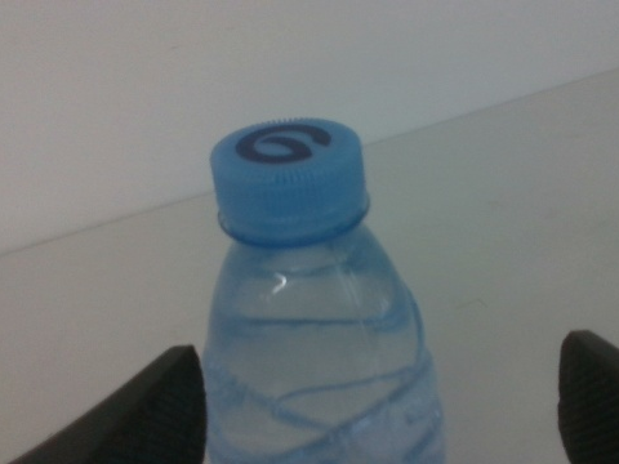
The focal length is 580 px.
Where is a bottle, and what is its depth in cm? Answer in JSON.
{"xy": [319, 374], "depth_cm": 28.5}
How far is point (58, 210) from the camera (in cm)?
40.3
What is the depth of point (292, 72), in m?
0.436
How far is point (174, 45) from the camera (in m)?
0.386
